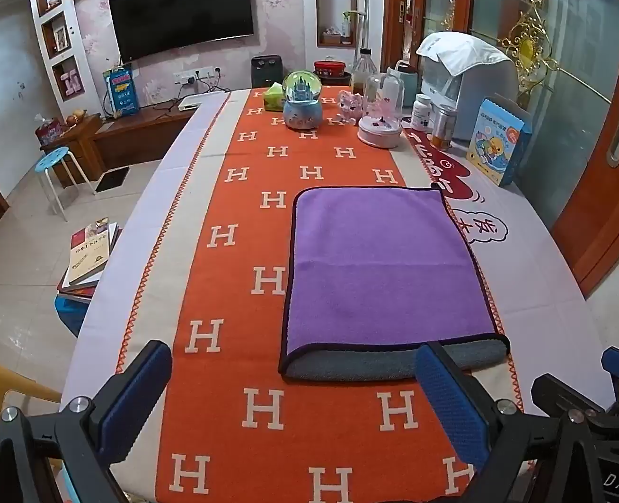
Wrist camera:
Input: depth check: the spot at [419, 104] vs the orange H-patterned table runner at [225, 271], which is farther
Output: Farther: the spot at [419, 104]
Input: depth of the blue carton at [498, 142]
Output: That's 53.7cm.
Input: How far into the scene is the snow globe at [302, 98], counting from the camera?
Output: 66.5cm from the camera.
